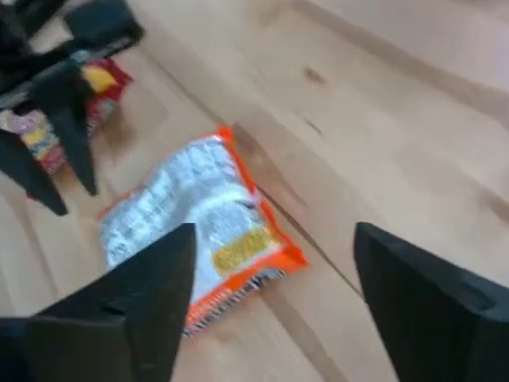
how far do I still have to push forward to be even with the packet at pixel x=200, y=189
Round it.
about 11cm
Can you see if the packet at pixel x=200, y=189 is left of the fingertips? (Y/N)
Y
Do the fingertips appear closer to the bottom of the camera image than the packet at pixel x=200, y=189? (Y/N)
Y
